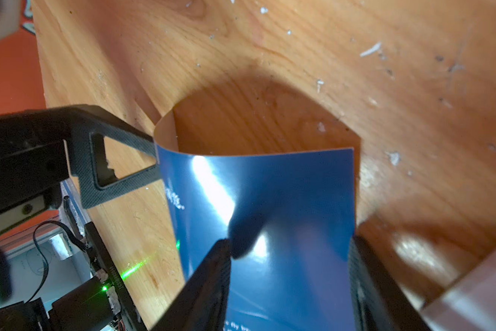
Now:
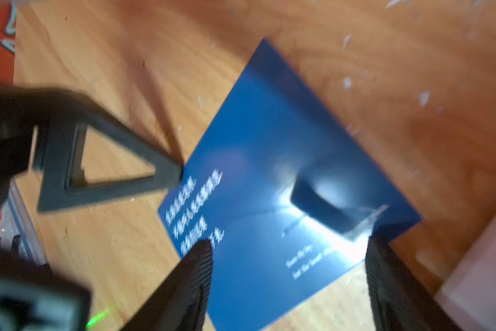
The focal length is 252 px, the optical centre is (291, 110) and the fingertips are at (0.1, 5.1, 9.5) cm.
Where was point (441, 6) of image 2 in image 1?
[416, 66]
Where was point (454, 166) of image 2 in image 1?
[420, 229]
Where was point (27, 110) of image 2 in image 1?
[46, 127]
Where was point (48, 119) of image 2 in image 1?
[68, 132]
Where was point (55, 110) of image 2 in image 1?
[72, 123]
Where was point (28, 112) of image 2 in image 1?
[47, 129]
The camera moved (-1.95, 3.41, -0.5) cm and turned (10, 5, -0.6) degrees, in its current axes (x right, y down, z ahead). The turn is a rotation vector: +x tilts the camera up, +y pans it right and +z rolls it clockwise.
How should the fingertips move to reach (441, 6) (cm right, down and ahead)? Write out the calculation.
Same point in image 1: (416, 66)
Lens distortion: small
With the camera's turn undone = (416, 66) rotated by (-10, -5, 0.6) degrees = (388, 112)
Disparity in y = 112 - 6 = 106 px
Pixels from centre = 112 - 110 = 2 px
Depth = (focal length * move down - pixels from centre * move ahead) / disparity = (252 * 3.41 - 2 * (-0.5)) / 106 = (859.32 - (-1)) / 106 = 860.32 / 106 = 8.1 cm
Right of the camera ≈ 4.8 cm
Down from the camera ≈ -3.1 cm
Offset = (right, down, depth) - fingertips = (4.8, -3.1, 8.1) - (0.1, 5.1, 9.5) = (4.7, -8.2, -1.4) cm
Is that point where the fingertips would close? no
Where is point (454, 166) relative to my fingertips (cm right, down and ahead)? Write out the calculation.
Same point in image 1: (420, 229)
Lens distortion: small
With the camera's turn undone = (420, 229) rotated by (-10, -5, 0.6) degrees = (404, 283)
Disparity in y = 283 - 166 = 117 px
Pixels from centre = 283 - 110 = 173 px
Depth = (focal length * move down - pixels from centre * move ahead) / disparity = (252 * 3.41 - 173 * (-0.5)) / 117 = (859.32 - (-86.5)) / 117 = 945.82 / 117 = 8.1 cm
Right of the camera = (x - centre x) * depth / focal length = (454 - 291) * 8.1 / 252 = 5.2 cm
Down from the camera = (y - centre y) * depth / focal length = (166 - 110) * 8.1 / 252 = 1.8 cm
Offset = (right, down, depth) - fingertips = (5.2, 1.8, 8.1) - (0.1, 5.1, 9.5) = (5.1, -3.3, -1.4) cm
Is that point where the fingertips would close? no
